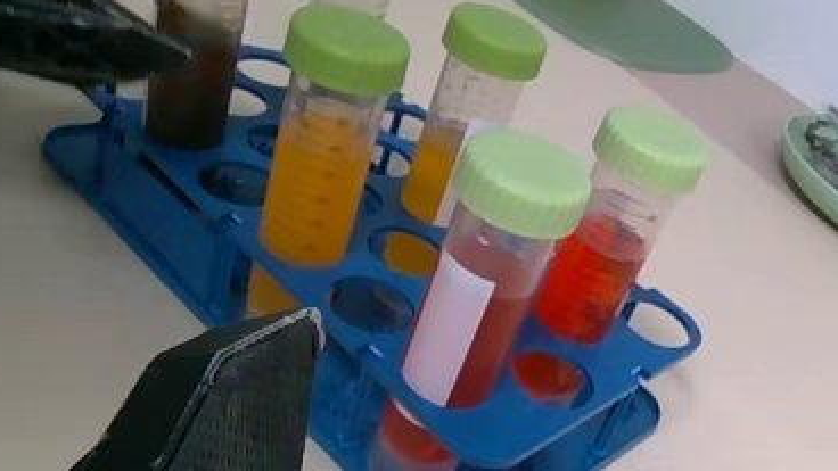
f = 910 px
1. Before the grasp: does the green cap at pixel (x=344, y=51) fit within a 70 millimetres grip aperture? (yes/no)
Yes.
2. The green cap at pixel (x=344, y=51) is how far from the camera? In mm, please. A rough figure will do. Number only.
245
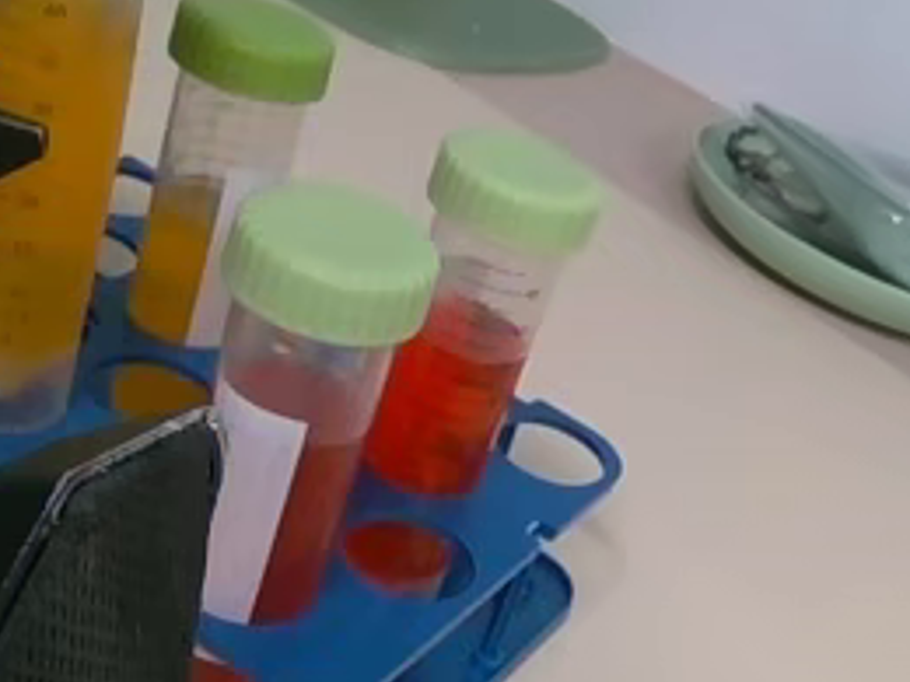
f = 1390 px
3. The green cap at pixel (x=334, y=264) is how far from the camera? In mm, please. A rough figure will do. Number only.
215
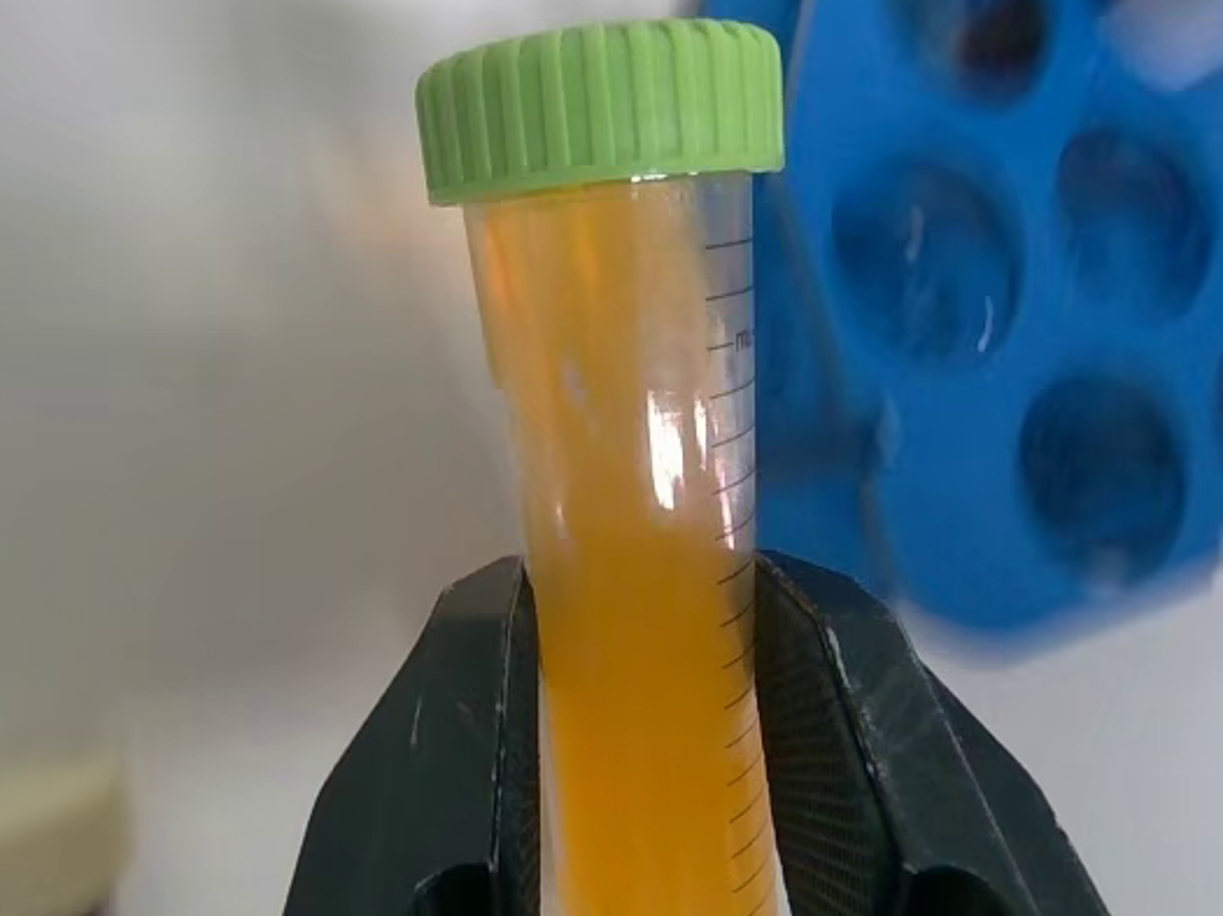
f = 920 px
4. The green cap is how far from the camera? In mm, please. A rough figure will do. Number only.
72
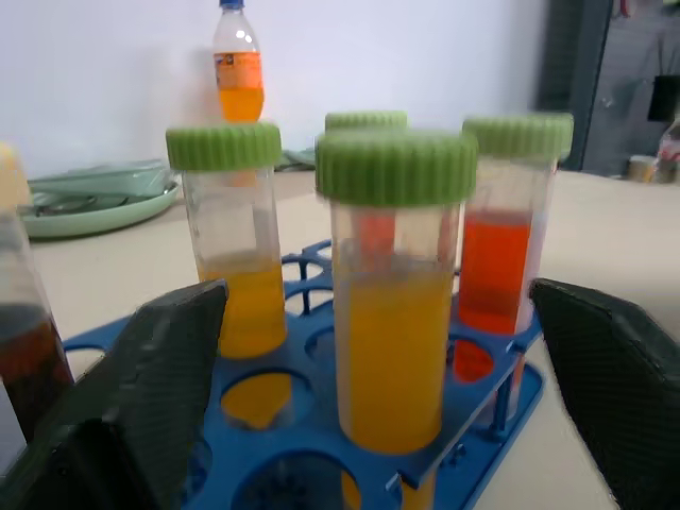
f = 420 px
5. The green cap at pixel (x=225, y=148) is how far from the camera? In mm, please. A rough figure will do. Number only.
117
